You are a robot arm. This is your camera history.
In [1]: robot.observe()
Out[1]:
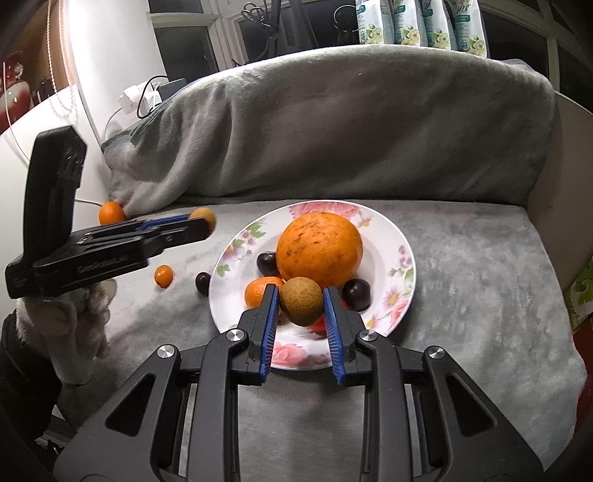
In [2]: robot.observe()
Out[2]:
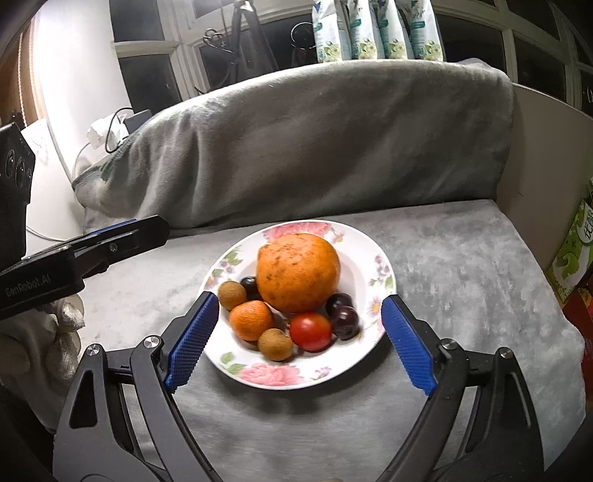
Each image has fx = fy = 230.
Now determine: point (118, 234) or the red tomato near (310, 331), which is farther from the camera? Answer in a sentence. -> The red tomato near (310, 331) is deeper.
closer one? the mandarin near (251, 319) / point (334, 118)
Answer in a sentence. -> Pretty sure it's the mandarin near (251, 319).
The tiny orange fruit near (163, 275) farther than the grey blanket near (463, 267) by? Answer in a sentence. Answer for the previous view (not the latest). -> The tiny orange fruit near (163, 275) sits 63 millimeters further back.
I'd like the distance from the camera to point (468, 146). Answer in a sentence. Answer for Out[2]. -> Its depth is about 214 millimeters.
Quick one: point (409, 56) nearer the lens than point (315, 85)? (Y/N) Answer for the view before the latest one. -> Y.
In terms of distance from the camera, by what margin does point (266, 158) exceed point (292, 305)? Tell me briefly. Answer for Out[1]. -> Roughly 169 millimeters.
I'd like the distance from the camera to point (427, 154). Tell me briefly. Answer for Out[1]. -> Maybe 223 millimeters.
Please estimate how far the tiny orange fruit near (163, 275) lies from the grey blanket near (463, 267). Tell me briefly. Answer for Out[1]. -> Roughly 330 millimeters in a straight line.
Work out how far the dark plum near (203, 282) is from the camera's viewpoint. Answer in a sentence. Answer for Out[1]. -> The depth is 218 millimeters.
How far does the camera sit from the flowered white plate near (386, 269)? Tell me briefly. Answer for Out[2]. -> Around 181 millimeters.
